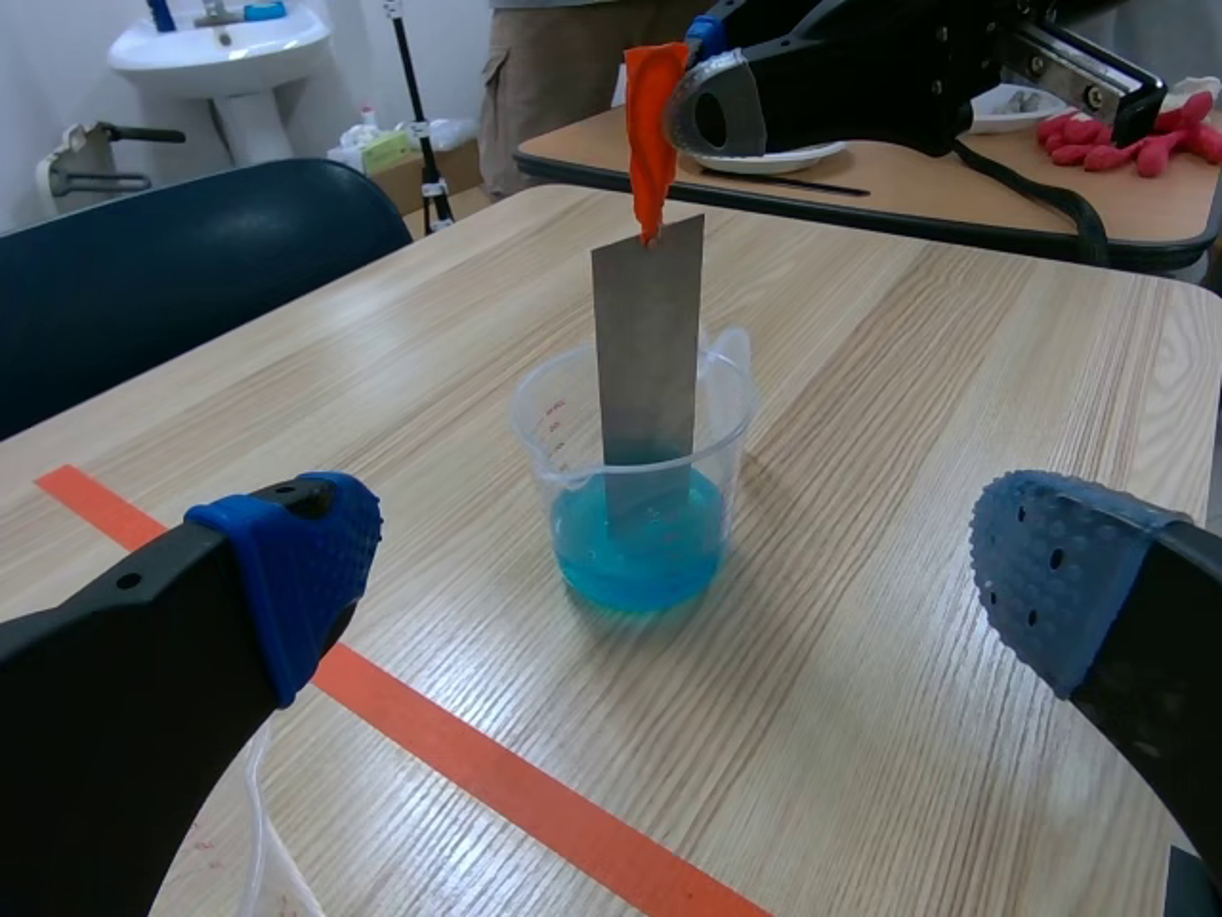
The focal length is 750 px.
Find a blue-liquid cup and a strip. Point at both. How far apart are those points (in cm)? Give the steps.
Blue-liquid cup: pixel (646, 558), depth ≈ 29.0 cm
Strip: pixel (655, 879), depth ≈ 22.9 cm
Gap across the image ≈ 9.2 cm
Depth gap = 29.0 - 22.9 = 6.1 cm
Total distance = sqrt(gap across the image^2 + depth gap^2) = sqrt(9.2^2 + 6.1^2) = 11.0 cm
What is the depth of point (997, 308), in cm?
50.1
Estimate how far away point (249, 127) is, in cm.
213.4
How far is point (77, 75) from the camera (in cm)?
205.2
